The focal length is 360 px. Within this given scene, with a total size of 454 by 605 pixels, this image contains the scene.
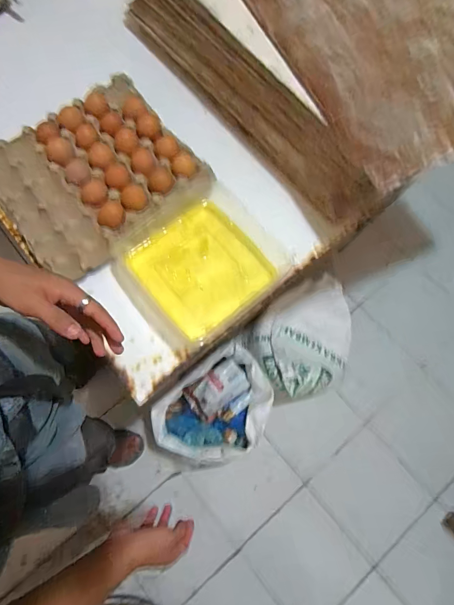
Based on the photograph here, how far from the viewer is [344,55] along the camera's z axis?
523mm

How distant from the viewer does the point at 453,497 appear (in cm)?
138.8

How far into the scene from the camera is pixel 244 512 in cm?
124.1

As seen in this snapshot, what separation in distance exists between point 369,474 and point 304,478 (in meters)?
0.225

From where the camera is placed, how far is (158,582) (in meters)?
1.105

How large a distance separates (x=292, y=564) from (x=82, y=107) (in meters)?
1.443

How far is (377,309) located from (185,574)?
1.385 metres

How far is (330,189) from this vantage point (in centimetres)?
60.9

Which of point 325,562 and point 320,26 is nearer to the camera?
point 320,26

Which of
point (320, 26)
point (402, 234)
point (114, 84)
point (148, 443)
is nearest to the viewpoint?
point (320, 26)

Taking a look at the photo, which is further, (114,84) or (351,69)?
(114,84)

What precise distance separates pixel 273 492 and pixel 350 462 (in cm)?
30.4

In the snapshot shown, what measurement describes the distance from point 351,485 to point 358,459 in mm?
90

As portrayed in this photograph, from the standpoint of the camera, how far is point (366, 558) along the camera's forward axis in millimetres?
1234

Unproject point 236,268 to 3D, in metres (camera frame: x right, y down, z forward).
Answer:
(0.006, -0.057, 0.586)

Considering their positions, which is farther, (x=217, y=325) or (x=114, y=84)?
(x=114, y=84)

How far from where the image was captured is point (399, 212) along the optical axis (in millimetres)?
1337

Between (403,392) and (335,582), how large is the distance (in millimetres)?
634

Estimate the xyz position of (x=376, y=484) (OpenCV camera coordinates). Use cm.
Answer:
(46.7, 59.8, 131.5)

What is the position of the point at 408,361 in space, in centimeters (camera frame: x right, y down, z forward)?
(60.8, 19.8, 139.3)

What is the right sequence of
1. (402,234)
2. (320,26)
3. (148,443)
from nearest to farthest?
(320,26)
(148,443)
(402,234)

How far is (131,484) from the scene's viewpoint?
116.3cm

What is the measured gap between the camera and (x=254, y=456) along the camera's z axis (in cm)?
132.8
